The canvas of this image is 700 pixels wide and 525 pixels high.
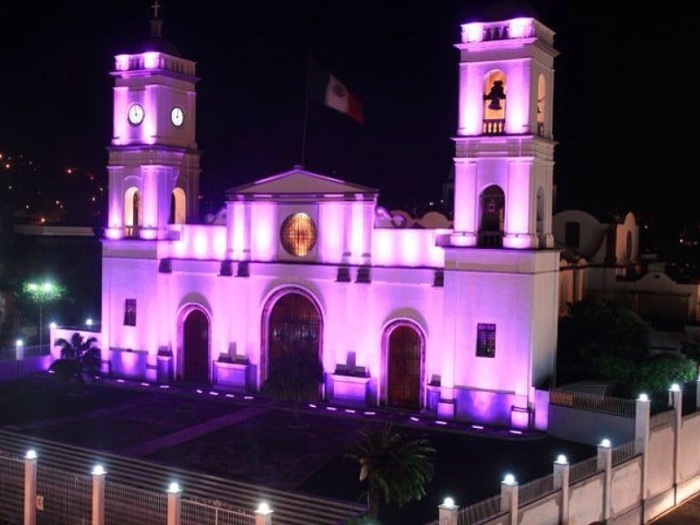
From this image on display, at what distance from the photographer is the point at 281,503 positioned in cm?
2056

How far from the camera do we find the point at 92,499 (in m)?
18.7

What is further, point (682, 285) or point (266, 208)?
point (682, 285)

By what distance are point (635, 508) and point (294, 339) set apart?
12.9m

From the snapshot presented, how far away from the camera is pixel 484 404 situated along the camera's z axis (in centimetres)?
2690

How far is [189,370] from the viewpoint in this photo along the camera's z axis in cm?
3295

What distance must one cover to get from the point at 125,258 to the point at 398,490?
19.4 metres

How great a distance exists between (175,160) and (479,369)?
46.0 ft

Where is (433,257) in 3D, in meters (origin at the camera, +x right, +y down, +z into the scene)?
(2.65, -0.17, 28.59)

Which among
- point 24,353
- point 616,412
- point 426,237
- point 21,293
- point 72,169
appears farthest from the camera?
point 72,169

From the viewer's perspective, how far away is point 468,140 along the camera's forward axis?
27.4m

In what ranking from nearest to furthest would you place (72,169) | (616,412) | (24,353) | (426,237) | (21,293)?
(616,412), (426,237), (24,353), (21,293), (72,169)

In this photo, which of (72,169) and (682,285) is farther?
(72,169)

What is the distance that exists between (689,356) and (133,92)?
21.7 metres

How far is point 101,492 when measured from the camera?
18.4 metres

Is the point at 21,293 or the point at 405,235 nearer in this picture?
the point at 405,235

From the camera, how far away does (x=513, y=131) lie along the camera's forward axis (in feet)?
88.1

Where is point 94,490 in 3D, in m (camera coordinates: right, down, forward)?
(-5.24, 4.69, 18.40)

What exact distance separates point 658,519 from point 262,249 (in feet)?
50.8

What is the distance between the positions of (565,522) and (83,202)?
201 feet

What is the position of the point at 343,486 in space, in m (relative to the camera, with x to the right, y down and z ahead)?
(-0.17, 5.34, 21.41)

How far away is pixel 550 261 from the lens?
27553mm

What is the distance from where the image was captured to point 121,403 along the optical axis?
29834mm
